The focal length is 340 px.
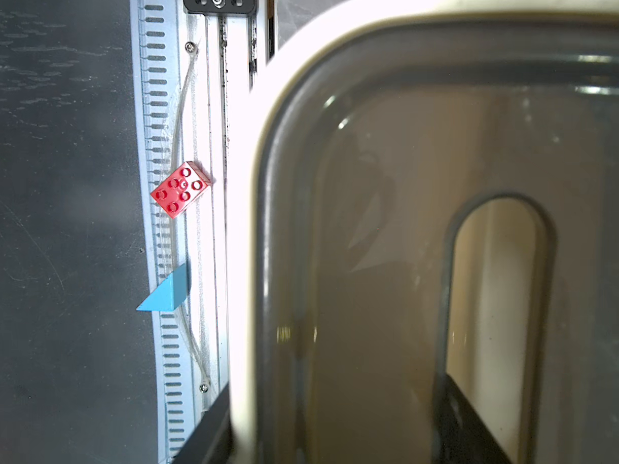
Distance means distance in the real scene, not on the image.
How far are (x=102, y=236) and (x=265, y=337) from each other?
1.251ft

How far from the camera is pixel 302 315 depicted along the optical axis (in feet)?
0.24

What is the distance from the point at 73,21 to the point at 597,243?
1.470ft

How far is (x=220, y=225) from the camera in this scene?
1.264 ft

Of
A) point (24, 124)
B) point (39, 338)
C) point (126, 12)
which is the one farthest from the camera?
point (39, 338)

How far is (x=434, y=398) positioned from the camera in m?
0.08

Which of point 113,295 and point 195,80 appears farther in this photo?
point 113,295

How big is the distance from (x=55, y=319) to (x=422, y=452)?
448mm

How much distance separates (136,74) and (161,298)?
213 millimetres

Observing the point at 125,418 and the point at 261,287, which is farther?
the point at 125,418

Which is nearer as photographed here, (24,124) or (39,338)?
(24,124)

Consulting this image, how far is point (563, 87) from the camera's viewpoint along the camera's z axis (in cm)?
6.3

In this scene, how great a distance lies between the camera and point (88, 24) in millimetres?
344

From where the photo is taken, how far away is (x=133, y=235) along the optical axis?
389 millimetres

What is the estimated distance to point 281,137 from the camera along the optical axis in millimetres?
65

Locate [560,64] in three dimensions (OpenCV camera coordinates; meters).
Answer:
(0.049, -0.031, 0.060)

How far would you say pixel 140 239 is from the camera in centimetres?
39.0

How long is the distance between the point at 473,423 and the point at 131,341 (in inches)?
16.45

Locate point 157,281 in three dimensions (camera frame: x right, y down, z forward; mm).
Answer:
(-164, 48, 400)

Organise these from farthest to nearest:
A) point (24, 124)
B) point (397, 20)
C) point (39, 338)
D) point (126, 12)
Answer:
point (39, 338), point (24, 124), point (126, 12), point (397, 20)

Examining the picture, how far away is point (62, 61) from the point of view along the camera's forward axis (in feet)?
1.16

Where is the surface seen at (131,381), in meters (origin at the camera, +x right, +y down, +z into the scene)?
(-0.199, 0.155, 0.426)

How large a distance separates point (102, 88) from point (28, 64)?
7.1cm
